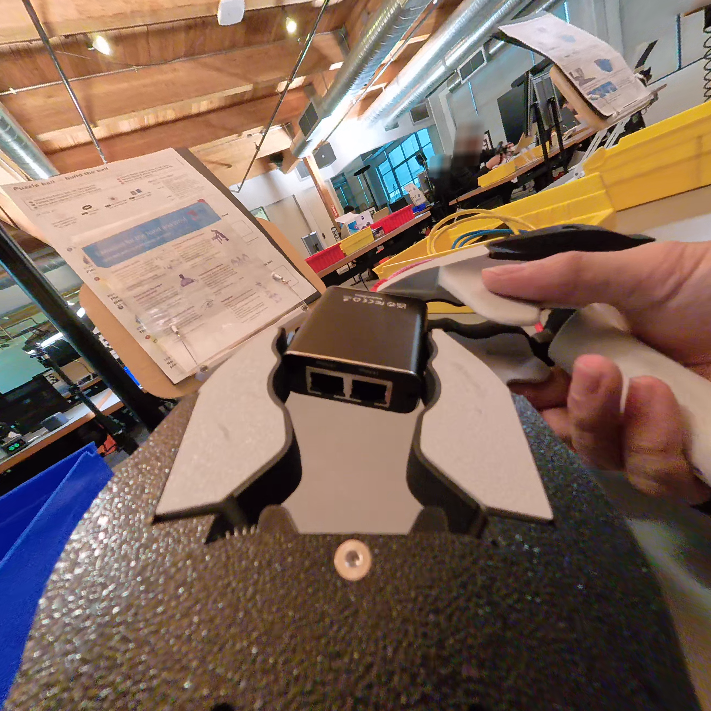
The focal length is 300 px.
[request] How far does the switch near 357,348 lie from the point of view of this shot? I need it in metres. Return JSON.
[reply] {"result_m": 0.110}
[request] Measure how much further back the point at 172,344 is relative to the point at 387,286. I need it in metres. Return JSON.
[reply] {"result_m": 0.299}
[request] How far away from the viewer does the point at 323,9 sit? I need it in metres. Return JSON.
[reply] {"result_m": 2.982}
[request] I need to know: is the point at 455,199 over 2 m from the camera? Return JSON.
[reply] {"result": true}
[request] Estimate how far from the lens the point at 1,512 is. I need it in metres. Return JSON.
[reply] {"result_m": 0.330}
